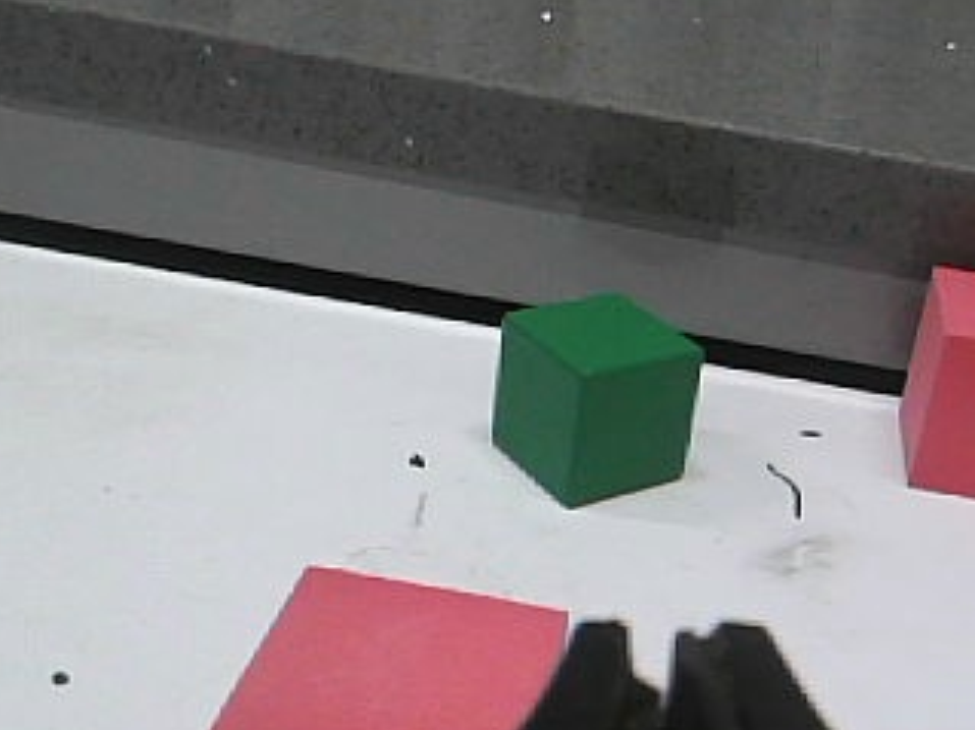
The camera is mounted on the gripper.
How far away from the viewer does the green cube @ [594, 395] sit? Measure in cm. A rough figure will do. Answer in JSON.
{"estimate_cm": 46}
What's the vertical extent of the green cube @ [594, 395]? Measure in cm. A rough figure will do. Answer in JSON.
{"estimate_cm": 5}
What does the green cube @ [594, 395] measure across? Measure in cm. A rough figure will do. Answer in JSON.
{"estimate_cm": 7}
